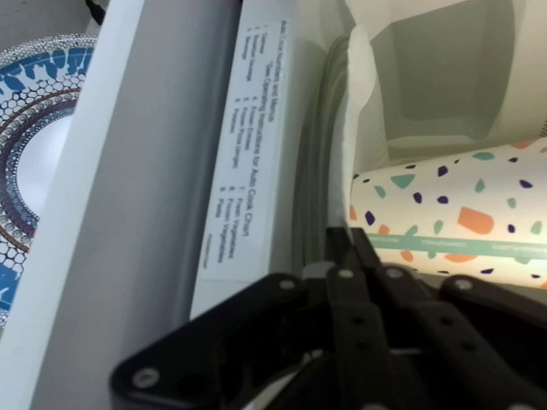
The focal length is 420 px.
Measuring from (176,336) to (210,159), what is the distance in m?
0.12

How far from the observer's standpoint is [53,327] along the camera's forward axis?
0.12 m

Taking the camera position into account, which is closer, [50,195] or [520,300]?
[520,300]

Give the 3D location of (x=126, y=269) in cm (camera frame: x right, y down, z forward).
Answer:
(-5.2, 2.3, 14.7)

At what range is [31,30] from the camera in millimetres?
688

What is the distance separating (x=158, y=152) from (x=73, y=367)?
0.08 meters

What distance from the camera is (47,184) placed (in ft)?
1.76

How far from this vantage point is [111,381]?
0.08 metres

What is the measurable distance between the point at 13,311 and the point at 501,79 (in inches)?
14.34

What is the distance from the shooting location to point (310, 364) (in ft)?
0.31

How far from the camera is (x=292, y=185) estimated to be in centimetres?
18.1

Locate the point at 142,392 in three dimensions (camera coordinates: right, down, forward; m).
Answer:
(-0.026, 0.036, 0.081)

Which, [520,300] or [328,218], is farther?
[328,218]

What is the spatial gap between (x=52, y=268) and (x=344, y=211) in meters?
0.11

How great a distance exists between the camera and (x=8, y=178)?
0.53m

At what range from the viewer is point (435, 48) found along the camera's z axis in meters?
0.33

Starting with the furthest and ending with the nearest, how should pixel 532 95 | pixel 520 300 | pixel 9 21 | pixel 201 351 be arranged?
1. pixel 9 21
2. pixel 532 95
3. pixel 520 300
4. pixel 201 351

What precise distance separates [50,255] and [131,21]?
0.312ft

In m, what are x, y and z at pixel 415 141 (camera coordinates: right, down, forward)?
(0.146, -0.065, 0.433)

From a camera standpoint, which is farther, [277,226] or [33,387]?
[277,226]

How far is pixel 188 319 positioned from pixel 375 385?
0.10m

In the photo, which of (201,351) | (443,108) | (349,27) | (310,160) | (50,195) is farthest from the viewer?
(443,108)

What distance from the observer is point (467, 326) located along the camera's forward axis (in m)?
0.10
